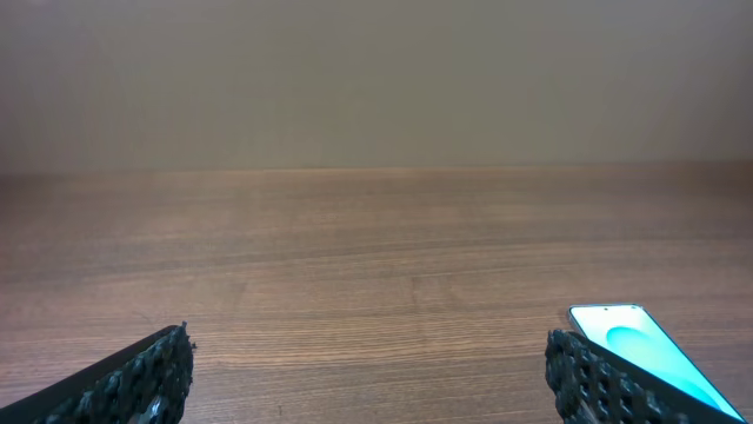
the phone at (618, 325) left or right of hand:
Right.
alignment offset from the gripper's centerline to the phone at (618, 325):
Right by 0.206 meters / down by 0.156 meters.
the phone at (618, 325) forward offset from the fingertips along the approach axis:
0.177 meters.
